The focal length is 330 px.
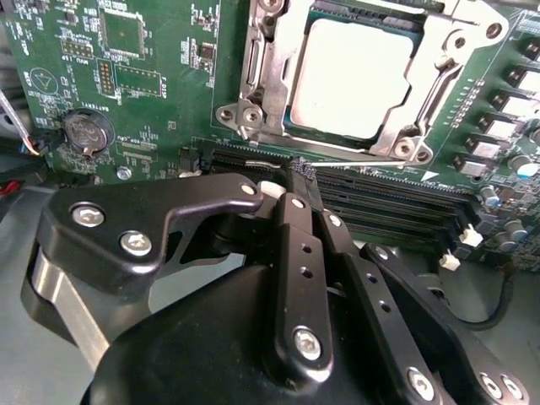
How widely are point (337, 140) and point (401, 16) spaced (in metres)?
0.054

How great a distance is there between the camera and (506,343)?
16.7 cm

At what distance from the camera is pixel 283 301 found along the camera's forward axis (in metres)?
0.071

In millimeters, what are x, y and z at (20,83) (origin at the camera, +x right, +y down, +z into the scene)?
(-127, -59, 168)

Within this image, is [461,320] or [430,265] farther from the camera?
[430,265]

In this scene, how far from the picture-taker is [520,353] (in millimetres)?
164

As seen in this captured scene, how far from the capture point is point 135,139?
168mm

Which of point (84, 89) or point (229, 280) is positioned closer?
point (229, 280)

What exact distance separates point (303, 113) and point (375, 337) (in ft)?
0.312

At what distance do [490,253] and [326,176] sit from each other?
0.115 metres

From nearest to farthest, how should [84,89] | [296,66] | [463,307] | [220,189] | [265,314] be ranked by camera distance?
[265,314] < [220,189] < [296,66] < [84,89] < [463,307]

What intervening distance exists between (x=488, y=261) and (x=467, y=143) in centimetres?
9.2

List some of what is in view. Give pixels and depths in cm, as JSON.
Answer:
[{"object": "locking lever", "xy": [361, 164], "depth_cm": 15.0}]

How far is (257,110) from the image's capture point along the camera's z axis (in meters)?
0.143

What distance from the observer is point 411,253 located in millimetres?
200

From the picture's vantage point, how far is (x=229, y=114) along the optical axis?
154 mm

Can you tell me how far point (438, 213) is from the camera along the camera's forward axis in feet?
0.578

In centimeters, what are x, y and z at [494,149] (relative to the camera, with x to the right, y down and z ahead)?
(9.8, -2.2, 14.5)
